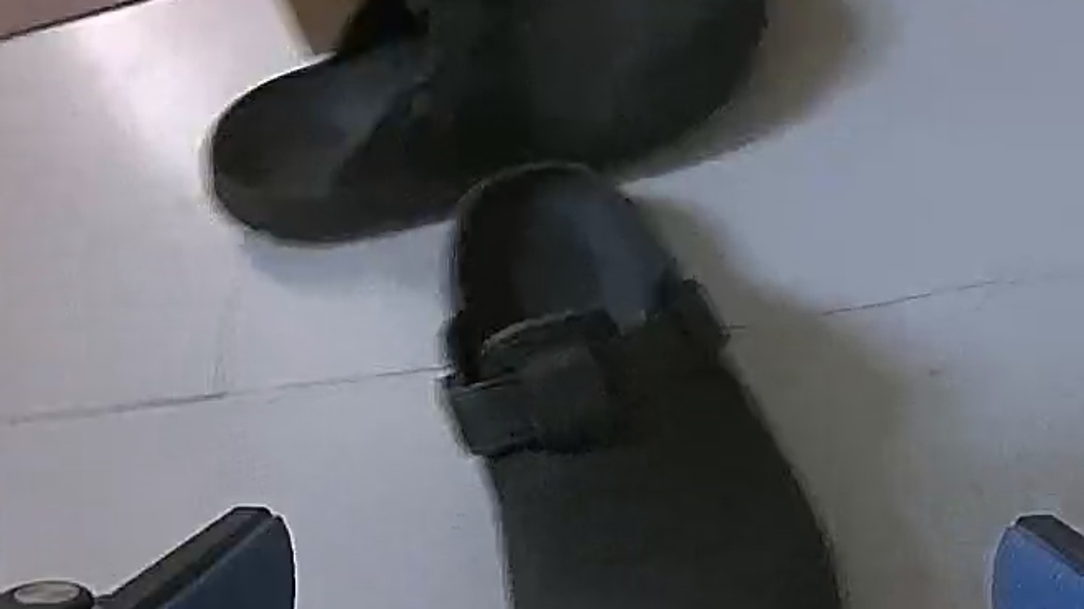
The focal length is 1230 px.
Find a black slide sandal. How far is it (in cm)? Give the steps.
Position in the image: (662, 540)
Edge pixels: (501, 525), (778, 449)
Span in pixels = √((778 − 501)² + (525 − 449)²) = 287 px
Real span ≈ 10.4 cm
Distance from the camera = focal length × real span ÷ span in pixels = 1230 × 10.4 ÷ 287 = 44.6 cm
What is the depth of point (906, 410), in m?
0.50
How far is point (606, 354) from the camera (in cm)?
43.9
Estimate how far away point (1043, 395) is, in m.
0.49
